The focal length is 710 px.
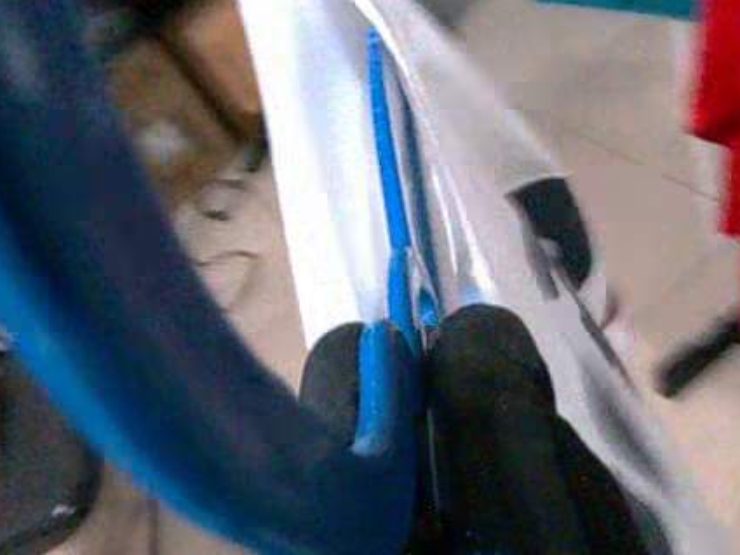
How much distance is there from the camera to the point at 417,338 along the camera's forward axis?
0.09 m

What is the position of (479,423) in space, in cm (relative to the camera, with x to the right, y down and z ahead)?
(1.1, 1.4, 6.8)

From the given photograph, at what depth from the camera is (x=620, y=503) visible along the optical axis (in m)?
0.06

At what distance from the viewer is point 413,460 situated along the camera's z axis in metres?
0.07

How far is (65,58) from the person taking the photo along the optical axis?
1.64 inches

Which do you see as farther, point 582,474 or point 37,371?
point 582,474

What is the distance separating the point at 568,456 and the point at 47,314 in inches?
1.85

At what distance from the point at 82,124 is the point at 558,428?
5.1 cm

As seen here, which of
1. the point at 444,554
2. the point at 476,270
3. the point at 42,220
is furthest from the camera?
the point at 476,270

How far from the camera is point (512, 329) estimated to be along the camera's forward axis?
0.09m

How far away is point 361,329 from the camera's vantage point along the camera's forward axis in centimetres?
8.4

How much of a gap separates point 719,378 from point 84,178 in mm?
1003

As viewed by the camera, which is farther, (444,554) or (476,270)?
(476,270)

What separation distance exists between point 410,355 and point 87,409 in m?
0.04

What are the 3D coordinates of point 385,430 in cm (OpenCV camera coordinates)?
(0.1, 1.4, 6.5)

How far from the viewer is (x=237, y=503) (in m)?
0.06

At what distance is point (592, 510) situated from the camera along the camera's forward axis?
6.2 cm

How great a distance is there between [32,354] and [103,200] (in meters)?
0.01

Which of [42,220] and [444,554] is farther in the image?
[444,554]

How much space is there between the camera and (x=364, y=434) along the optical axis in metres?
0.07

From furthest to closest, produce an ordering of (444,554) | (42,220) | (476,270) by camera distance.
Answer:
(476,270) → (444,554) → (42,220)

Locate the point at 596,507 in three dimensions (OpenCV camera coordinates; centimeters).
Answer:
(2.0, 2.1, 6.2)

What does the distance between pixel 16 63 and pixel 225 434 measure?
0.03 metres
